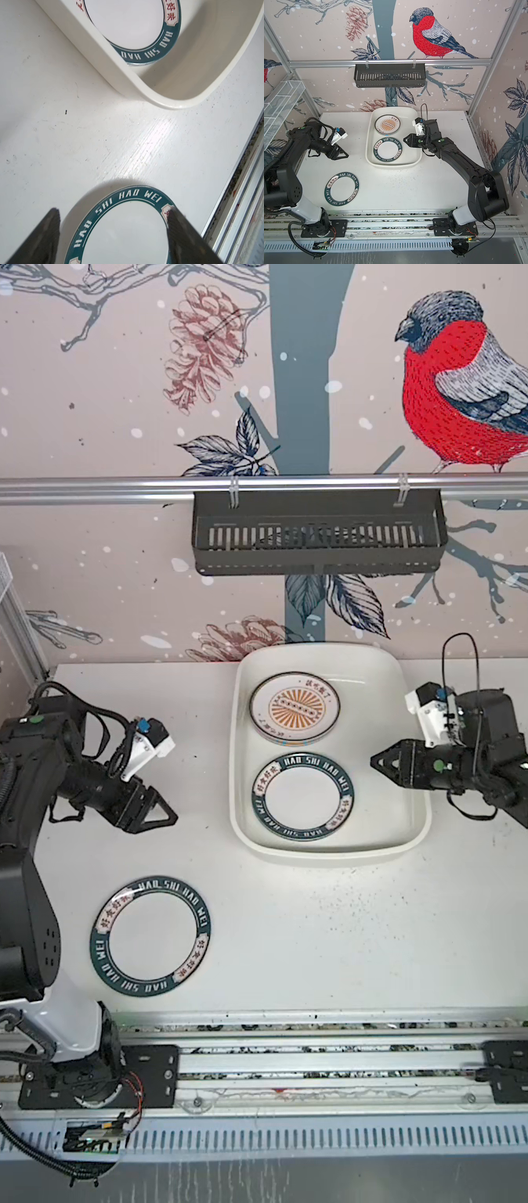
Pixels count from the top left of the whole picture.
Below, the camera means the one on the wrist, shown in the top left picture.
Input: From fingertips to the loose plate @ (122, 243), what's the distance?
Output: The fingertips are 18.2 cm from the loose plate @ (122, 243).
